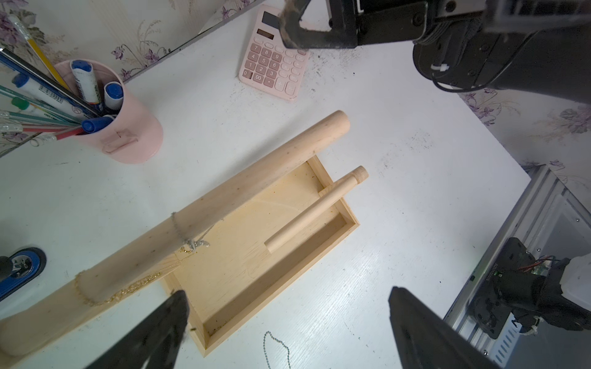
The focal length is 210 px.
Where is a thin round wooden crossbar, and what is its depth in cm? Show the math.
Position in the image: (358, 176)
Opposite edges: (266, 246), (364, 168)
Span in the image = sqrt((364 - 266)^2 + (246 - 168)^2) = 125 px
True span ≈ 14.4 cm
Depth = focal length * true span / span in the image = 210 * 14.4 / 125 = 24.2 cm
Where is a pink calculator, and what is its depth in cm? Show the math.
Position in the image: (274, 65)
Opposite edges: (248, 43), (307, 62)
Span in the image = sqrt((307 - 248)^2 + (62 - 43)^2) = 62 px
True span ≈ 11.8 cm
Depth = focal length * true span / span in the image = 210 * 11.8 / 62 = 40.0 cm
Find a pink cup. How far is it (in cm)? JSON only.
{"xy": [130, 140], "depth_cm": 28.1}
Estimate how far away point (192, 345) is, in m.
0.317
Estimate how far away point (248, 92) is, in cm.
40.6
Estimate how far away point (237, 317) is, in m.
0.323
